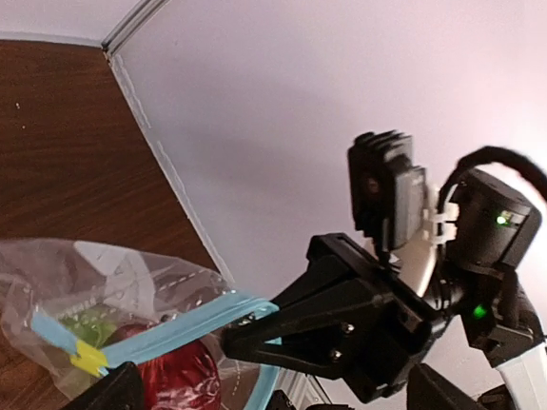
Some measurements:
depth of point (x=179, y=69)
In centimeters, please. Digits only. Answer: 53.1
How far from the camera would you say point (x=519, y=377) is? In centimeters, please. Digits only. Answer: 21.8
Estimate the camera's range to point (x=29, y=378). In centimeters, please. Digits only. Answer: 21.1
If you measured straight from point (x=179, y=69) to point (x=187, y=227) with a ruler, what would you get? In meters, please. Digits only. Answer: 0.286
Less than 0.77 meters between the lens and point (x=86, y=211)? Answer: yes
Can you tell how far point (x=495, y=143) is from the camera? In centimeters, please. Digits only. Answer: 41.1
